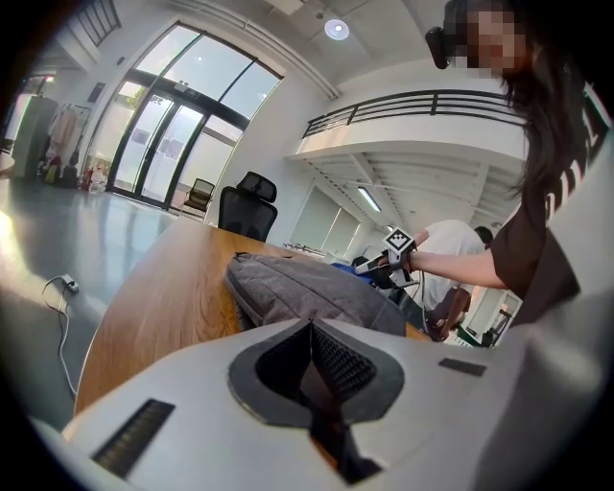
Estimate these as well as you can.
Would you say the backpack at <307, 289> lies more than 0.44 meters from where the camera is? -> No.
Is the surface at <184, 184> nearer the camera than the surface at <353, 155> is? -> No.
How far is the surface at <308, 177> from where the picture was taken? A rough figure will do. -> Approximately 4.0 meters.
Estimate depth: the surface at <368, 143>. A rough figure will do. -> Approximately 1.7 meters.
